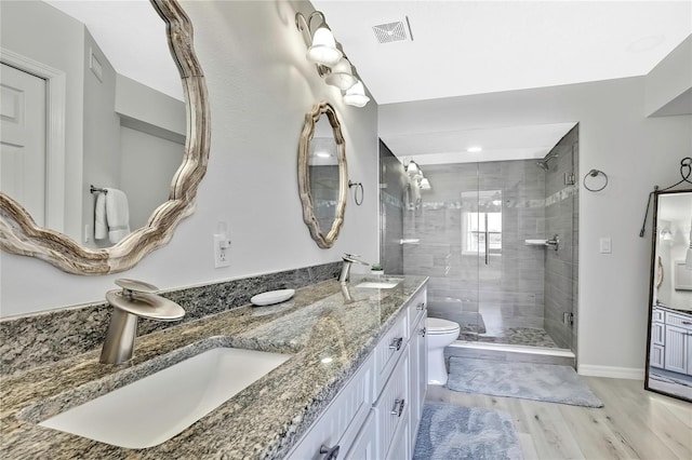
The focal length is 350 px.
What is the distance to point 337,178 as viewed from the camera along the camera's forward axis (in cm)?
237

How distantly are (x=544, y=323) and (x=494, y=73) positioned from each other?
8.82 ft

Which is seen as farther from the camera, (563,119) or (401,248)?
(401,248)

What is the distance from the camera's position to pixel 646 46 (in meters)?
2.32

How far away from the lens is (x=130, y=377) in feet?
2.26

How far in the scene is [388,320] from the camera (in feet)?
3.68

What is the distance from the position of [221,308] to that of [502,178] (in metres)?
3.68

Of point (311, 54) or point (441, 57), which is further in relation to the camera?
point (441, 57)

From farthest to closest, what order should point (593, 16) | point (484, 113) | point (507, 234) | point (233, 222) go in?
point (507, 234)
point (484, 113)
point (593, 16)
point (233, 222)

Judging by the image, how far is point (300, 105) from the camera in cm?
186

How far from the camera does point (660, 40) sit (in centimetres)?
224

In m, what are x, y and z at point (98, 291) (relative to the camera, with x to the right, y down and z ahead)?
(-0.58, 0.14, 0.82)

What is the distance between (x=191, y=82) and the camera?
1.10m

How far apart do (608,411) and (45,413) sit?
2.81m

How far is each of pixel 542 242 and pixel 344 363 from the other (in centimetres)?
377

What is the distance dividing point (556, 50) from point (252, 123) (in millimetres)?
2218

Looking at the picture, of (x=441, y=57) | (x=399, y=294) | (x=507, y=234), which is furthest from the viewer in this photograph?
(x=507, y=234)

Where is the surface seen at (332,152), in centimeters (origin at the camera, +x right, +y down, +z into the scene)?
(-9, -50, 227)

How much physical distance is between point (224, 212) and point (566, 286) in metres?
3.19

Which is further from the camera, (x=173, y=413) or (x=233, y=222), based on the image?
(x=233, y=222)

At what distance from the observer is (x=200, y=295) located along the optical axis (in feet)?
3.64

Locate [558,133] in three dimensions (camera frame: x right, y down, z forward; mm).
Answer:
(1895, -863, 3107)

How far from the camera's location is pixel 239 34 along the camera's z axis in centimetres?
135
